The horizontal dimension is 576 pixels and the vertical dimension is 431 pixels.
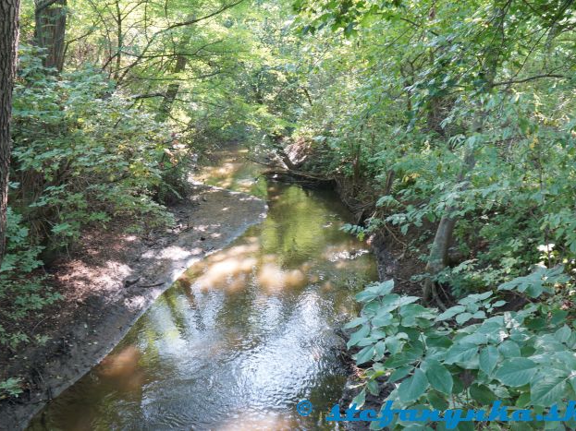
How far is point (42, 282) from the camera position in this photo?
696 centimetres

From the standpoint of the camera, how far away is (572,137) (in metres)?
3.35

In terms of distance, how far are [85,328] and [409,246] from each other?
19.9ft

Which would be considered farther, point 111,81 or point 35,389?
point 111,81

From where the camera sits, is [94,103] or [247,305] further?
[247,305]

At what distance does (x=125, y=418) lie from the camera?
5.25 m

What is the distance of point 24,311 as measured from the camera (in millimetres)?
5732

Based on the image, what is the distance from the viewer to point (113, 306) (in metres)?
7.43

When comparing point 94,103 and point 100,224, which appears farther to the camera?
point 100,224

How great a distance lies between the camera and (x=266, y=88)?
1652 centimetres

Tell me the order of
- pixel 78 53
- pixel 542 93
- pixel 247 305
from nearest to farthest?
pixel 542 93 → pixel 247 305 → pixel 78 53

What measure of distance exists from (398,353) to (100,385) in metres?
5.51

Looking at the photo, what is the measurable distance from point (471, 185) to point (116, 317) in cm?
595

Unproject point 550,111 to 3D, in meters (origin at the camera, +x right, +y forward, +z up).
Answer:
(2.56, 4.24, 1.02)

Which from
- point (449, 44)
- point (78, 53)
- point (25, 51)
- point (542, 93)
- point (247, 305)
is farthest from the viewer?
point (78, 53)

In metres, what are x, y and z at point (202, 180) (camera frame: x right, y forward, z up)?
(-3.07, 15.24, 1.25)

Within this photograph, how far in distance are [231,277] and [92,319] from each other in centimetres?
297

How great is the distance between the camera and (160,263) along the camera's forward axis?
30.7 ft

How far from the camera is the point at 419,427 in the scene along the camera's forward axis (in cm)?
153

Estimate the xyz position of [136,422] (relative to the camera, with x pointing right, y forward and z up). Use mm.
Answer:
(-1847, 5189, -2521)

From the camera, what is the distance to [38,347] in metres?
5.85

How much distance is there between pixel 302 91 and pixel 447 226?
33.5 feet

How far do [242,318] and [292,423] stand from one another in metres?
2.56
